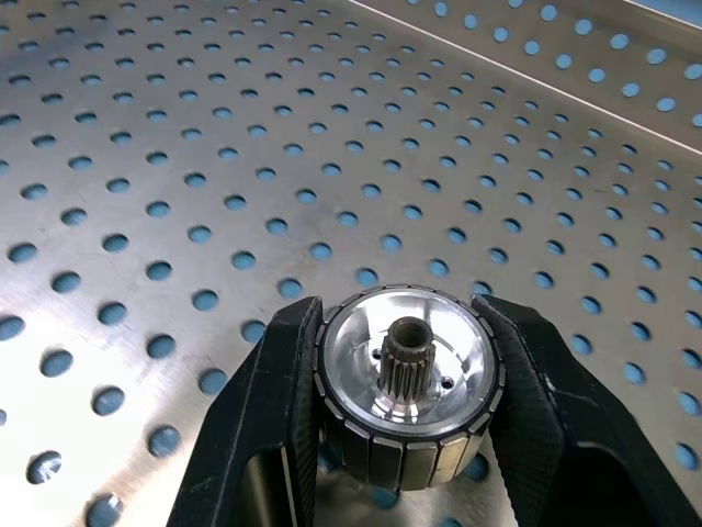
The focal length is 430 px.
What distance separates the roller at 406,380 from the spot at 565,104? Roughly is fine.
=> 185 millimetres
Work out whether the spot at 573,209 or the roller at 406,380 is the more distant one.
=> The spot at 573,209
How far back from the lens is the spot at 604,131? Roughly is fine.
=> 199 millimetres
